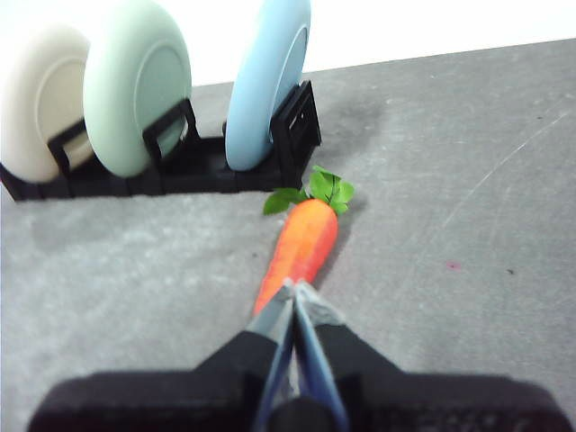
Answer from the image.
The surface at [561, 125] appears at a camera distance of 16.4 inches.
Of the surface at [130, 103] and the surface at [247, 93], the shallower in depth is the surface at [247, 93].
Judging by eye, the surface at [130, 222] is 17.2 inches from the camera.
